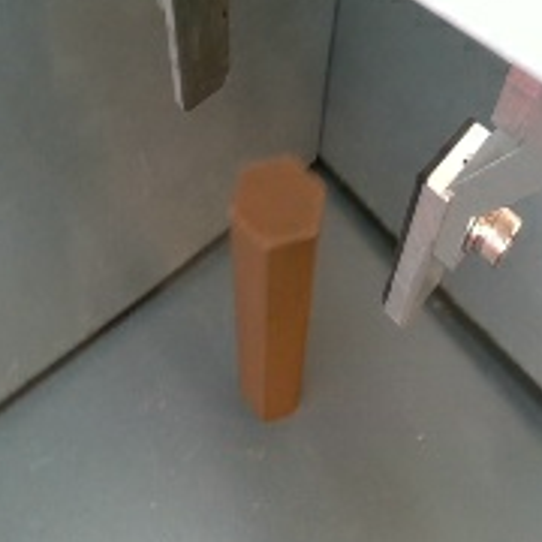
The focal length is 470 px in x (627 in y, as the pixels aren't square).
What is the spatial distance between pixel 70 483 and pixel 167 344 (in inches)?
2.63

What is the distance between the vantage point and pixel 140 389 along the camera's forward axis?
0.769ft

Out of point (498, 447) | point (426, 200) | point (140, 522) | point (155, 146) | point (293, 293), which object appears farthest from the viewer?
point (155, 146)

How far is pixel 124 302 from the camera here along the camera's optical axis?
0.808ft

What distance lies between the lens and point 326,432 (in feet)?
0.745

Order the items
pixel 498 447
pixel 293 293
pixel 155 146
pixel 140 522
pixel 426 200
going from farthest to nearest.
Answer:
pixel 155 146 → pixel 498 447 → pixel 140 522 → pixel 293 293 → pixel 426 200

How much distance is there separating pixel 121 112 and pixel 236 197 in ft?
0.366

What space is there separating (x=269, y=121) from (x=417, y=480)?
167 millimetres

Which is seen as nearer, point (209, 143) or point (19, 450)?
point (19, 450)

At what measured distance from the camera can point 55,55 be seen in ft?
0.727

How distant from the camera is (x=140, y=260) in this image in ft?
0.816

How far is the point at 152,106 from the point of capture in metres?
0.246

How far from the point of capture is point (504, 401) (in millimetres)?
237

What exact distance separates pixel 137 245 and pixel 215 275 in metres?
0.046

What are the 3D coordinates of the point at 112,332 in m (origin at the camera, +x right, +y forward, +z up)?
(-0.084, 0.249, -0.025)

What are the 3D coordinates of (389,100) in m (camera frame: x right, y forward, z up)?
(0.069, 0.276, 0.074)

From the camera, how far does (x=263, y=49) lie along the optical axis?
0.275 m

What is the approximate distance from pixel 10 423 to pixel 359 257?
196mm

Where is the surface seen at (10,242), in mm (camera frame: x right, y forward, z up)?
(-122, 217, 10)

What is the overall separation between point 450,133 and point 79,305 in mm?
206

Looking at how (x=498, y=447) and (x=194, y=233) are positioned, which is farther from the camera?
(x=194, y=233)

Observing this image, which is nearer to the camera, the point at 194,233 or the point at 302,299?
the point at 302,299

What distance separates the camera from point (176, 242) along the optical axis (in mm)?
258
